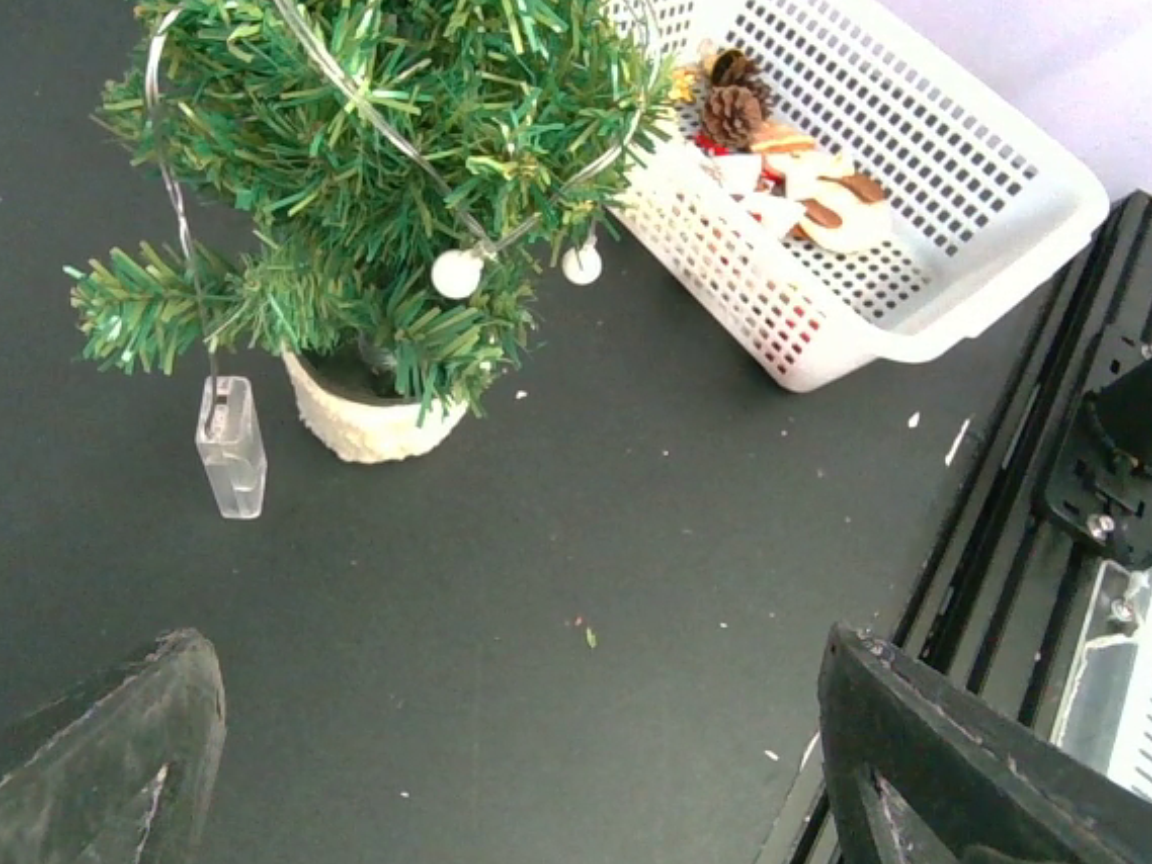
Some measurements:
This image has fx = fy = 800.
Operator: Suppose someone insists the tree near (x=466, y=19) is not farther from the camera than the pine cone near (x=731, y=112). Are they wrong or right?
Robot: right
Operator: If I tell someone standing where the camera is to look left of the tree near (x=466, y=19) to find the pine cone near (x=731, y=112), is that correct advice?
Robot: no
Operator: If a strip of tape covers one side edge of the picture far enough to hide the pine cone near (x=731, y=112) but not the tree near (x=466, y=19), which edge is it on: right or left?
Robot: right
